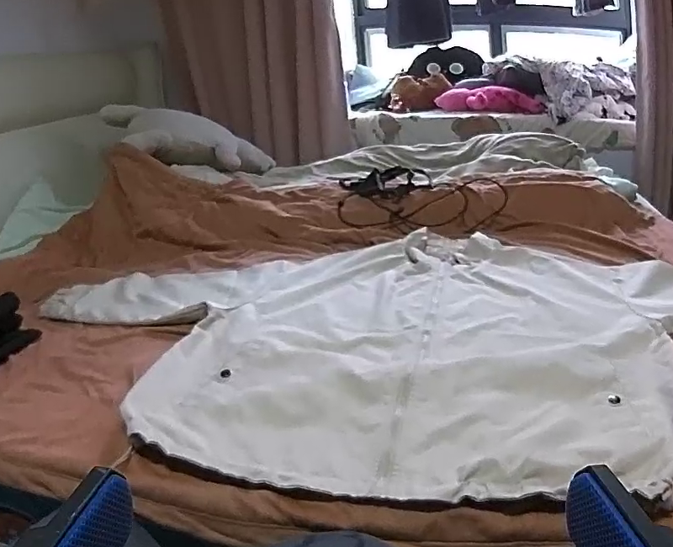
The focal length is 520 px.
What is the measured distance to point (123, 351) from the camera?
28.73 inches

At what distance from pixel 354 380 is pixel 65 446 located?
34.2 centimetres

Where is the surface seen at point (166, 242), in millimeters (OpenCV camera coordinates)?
(-413, -79, 1221)

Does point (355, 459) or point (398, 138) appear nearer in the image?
point (355, 459)

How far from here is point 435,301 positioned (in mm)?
761

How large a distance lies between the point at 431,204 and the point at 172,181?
68.6 cm

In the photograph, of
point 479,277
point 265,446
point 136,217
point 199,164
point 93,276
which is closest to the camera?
point 265,446

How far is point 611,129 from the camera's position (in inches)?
70.38

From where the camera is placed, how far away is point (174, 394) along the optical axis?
1.817ft

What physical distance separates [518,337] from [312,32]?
1.58m

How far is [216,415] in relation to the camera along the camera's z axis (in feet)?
1.70

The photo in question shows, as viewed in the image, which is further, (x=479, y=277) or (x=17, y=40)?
(x=17, y=40)

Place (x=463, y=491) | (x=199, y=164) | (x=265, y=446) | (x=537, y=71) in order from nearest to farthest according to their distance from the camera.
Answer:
(x=463, y=491)
(x=265, y=446)
(x=199, y=164)
(x=537, y=71)

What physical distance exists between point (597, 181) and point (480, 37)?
1732mm

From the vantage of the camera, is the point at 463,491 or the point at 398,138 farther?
the point at 398,138

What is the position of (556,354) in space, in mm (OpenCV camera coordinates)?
(257, 91, 563)

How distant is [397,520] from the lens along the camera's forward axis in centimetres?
38.8

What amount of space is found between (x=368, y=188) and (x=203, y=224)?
1.324 ft

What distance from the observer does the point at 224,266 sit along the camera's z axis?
3.575 ft

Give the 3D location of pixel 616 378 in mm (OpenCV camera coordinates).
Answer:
(312, 111, 510)

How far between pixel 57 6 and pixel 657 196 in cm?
235.6

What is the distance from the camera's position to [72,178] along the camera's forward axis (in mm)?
1509

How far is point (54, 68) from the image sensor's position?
1.50m
